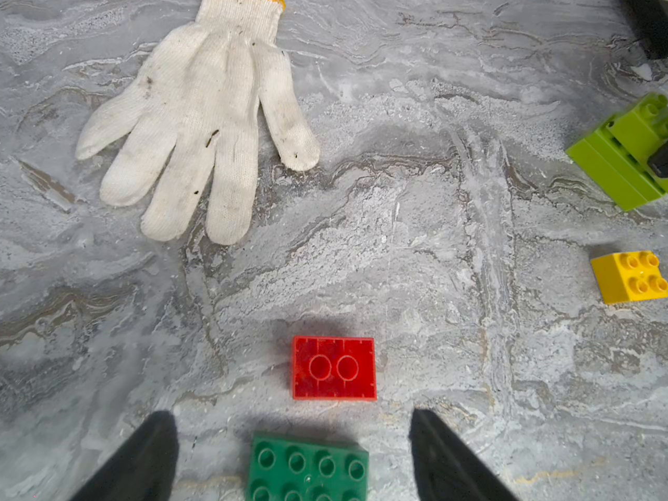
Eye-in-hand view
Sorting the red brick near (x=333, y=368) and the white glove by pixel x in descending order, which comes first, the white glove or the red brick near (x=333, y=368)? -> the red brick
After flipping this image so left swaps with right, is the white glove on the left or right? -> right
